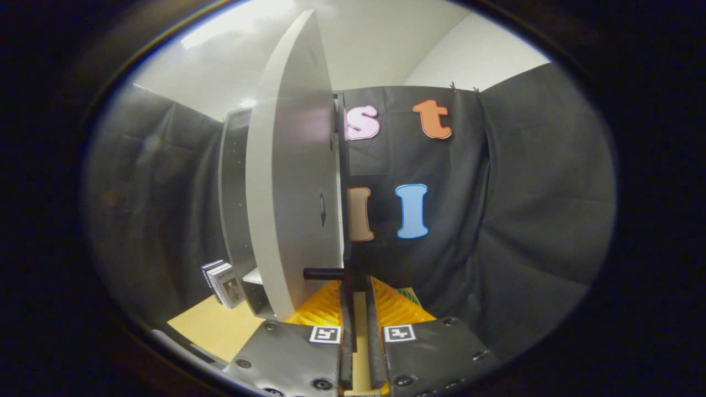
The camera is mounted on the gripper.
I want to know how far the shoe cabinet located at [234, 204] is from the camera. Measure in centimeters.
48.7 cm

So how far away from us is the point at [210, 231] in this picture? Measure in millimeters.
813 mm

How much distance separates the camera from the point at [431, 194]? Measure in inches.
29.1 in

